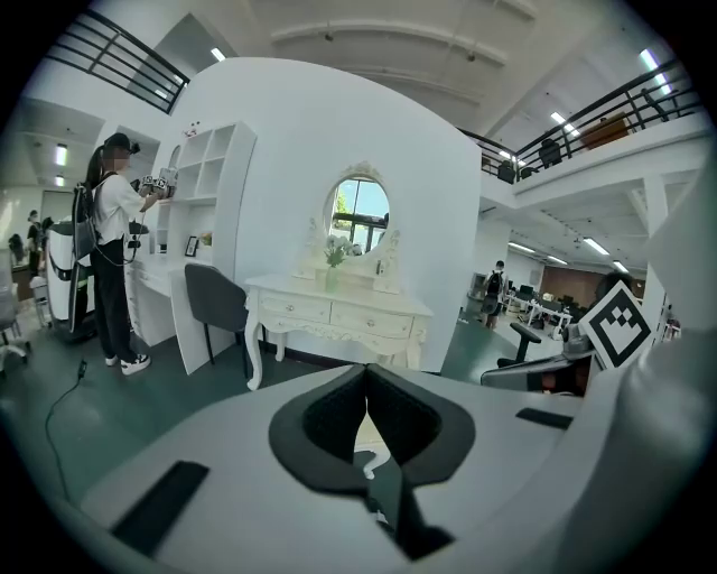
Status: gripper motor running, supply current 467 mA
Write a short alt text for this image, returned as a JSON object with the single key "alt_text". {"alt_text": "Fisheye view past black gripper jaws toward ornate white furniture in a spacious indoor area with people"}
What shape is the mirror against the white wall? Oval
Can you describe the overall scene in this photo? A fisheye view shows a large indoor space with white walls, a green floor and an upper level with black railings. An ornate white table with a mirror and a vase of flowers stands near a dark chair and a white shelving unit, where a person wearing a backpack is standing. Black gripper jaws are in the foreground, and more people and furniture are visible in the background.
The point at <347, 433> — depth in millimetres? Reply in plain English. The camera is 81 millimeters from the point at <347, 433>.
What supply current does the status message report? 467 mA
